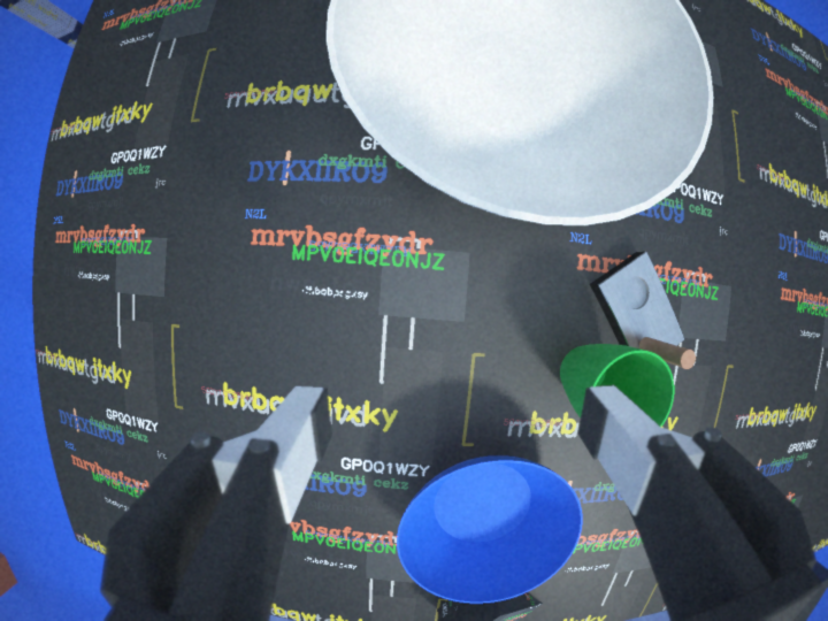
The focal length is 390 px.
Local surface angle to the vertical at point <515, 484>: 90°
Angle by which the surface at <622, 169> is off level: 55°
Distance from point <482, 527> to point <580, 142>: 246 mm
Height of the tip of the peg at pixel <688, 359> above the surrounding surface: 43 mm
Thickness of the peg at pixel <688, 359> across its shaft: 10 mm
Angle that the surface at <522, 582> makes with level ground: 74°
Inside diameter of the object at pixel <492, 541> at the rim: 102 mm
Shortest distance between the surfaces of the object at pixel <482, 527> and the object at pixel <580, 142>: 114 mm
